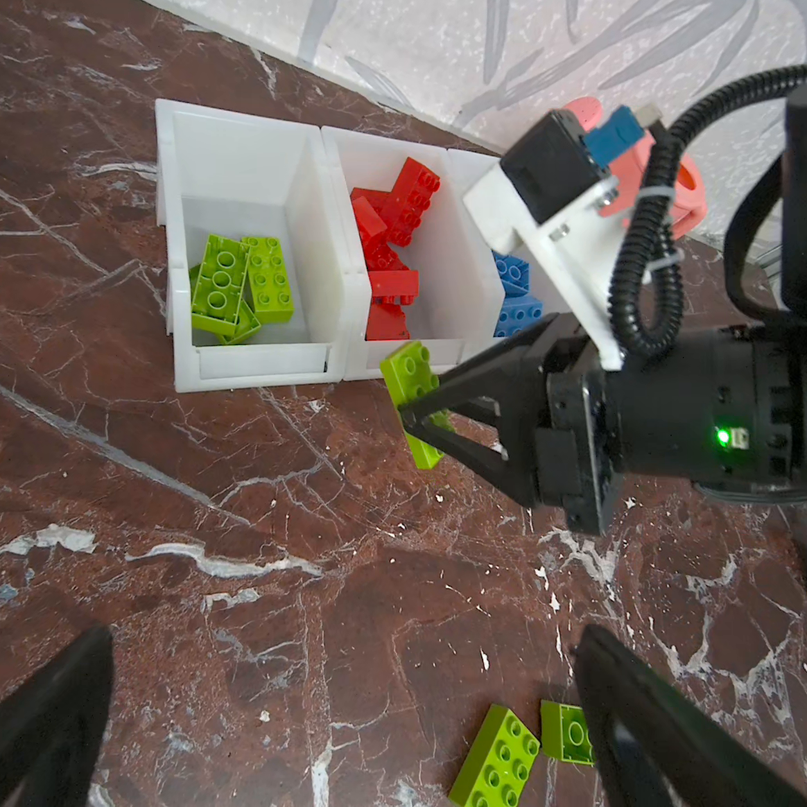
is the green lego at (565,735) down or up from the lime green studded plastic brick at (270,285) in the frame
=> down
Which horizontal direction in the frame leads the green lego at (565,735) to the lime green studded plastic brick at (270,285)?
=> left
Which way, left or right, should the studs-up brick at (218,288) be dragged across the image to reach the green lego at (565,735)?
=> right
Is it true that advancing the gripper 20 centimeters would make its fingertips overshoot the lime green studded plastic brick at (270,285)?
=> No.
